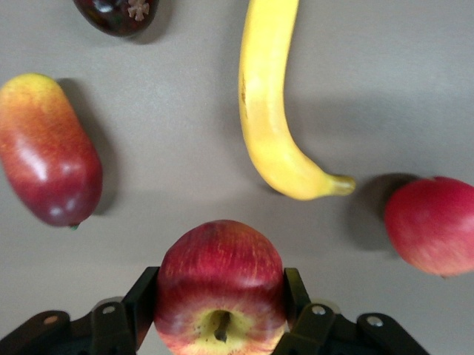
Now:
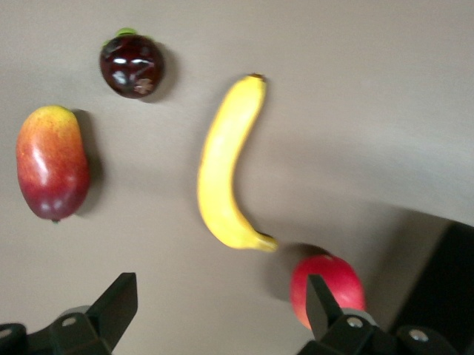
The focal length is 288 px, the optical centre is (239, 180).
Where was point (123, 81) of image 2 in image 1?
[109, 9]
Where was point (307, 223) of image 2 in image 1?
[386, 147]
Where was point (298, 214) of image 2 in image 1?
[371, 138]
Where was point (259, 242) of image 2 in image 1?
[333, 184]
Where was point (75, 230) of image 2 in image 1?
[100, 233]
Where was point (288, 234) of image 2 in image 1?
[364, 167]
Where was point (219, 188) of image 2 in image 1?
[272, 125]
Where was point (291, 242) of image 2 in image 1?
[370, 176]
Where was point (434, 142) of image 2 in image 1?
out of view
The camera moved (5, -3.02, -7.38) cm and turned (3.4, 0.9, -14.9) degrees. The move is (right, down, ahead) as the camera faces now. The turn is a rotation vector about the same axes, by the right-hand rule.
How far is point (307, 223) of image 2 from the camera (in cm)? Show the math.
In image 1: (386, 147)
Lens distortion: small
Corrected for the turn = (386, 147) rotated by (-3.4, -0.9, 14.9) degrees = (382, 202)
Parallax in x = 382 - 307 = 75 px
Pixels from centre = 382 - 239 = 143 px
Depth = (focal length × move right - pixels from centre × move ahead) / parallax = (288 × 5 - 143 × (-7.38)) / 75 = (1440 - (-1055.34)) / 75 = 2495.34 / 75 = 33.3 cm
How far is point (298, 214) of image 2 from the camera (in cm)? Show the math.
In image 1: (371, 138)
Lens distortion: small
Corrected for the turn = (371, 138) rotated by (-3.4, -0.9, 14.9) degrees = (369, 190)
Parallax in x = 369 - 298 = 71 px
Pixels from centre = 369 - 239 = 130 px
Depth = (focal length × move right - pixels from centre × move ahead) / parallax = (288 × 5 - 130 × (-7.38)) / 71 = (1440 - (-959.4)) / 71 = 2399.4 / 71 = 33.8 cm
